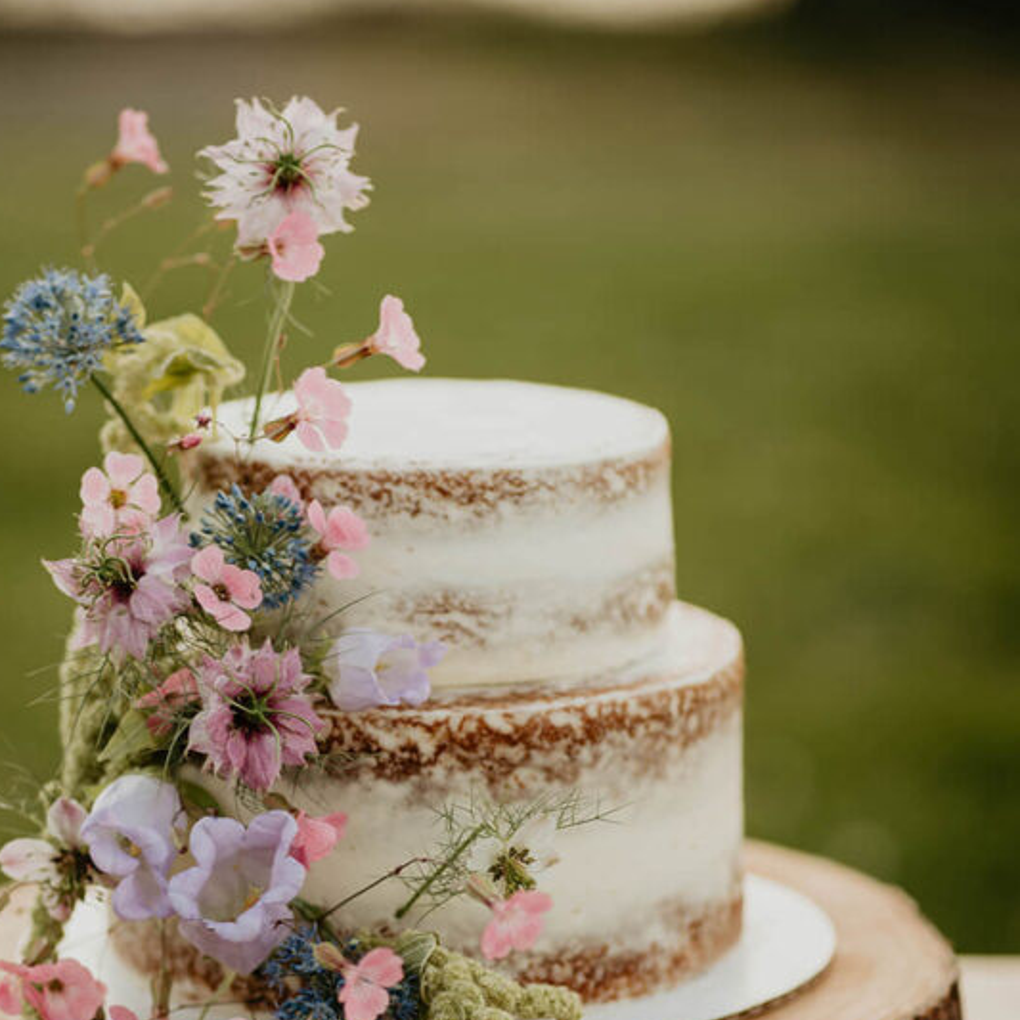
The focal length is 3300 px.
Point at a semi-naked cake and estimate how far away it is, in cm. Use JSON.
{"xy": [531, 674], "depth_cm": 108.6}
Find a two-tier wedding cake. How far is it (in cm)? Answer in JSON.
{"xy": [354, 699], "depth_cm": 103.4}
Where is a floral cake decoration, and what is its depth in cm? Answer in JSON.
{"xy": [249, 699], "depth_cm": 101.2}
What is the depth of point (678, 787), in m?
1.101
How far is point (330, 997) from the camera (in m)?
1.034
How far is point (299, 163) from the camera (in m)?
1.028
